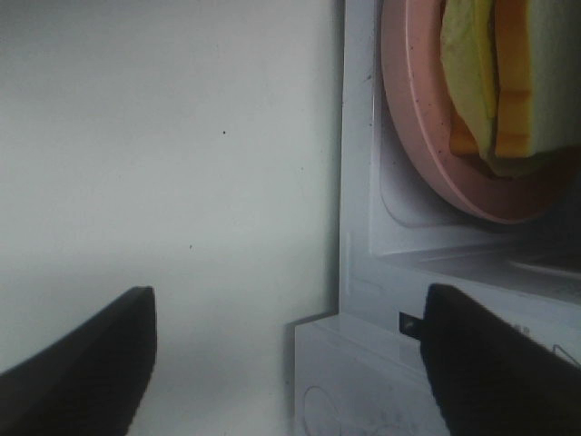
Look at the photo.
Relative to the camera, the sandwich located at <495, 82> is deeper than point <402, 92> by 4.3 centimetres.
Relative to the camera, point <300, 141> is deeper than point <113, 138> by 6.2 centimetres.
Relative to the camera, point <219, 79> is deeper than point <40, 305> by 4.3 centimetres.
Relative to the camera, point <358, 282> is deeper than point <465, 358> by 18.2 centimetres.
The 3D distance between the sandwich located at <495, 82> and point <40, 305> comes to 28.7 centimetres.
